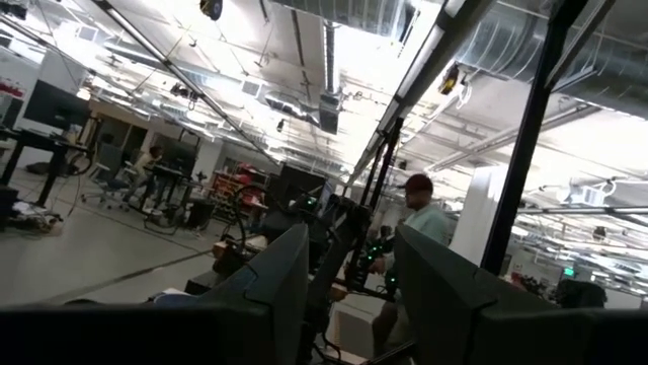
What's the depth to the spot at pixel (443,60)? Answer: ~73.2 in
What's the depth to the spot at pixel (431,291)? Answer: ~3.0 in
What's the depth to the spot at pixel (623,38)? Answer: ~72.2 in
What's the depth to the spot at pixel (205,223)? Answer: ~208.5 in
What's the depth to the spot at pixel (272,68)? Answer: ~178.3 in
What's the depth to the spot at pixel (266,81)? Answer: ~198.9 in
